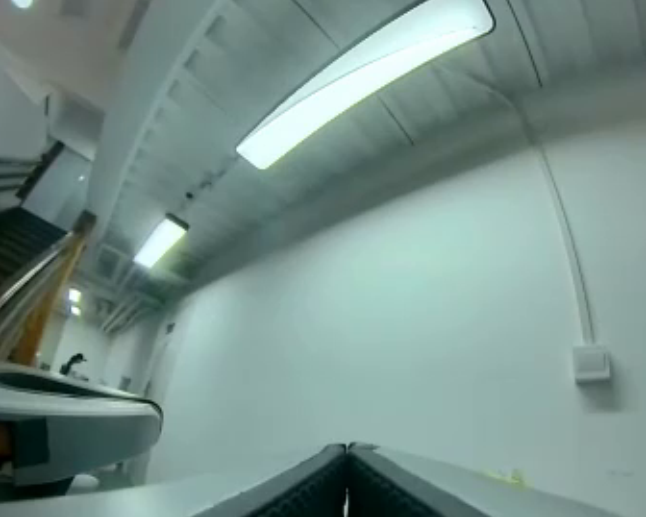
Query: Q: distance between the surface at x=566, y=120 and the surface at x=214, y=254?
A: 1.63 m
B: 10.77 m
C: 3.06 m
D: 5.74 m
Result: C
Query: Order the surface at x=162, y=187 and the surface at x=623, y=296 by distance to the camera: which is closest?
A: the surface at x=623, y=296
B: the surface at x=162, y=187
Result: A
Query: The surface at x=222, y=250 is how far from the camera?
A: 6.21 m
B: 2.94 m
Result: B
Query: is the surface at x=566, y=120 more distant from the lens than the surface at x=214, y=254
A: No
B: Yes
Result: A
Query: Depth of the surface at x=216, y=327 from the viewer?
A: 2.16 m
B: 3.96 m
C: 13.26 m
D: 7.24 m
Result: A
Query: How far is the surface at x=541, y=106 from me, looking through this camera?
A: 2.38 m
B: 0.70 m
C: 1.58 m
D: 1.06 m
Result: D
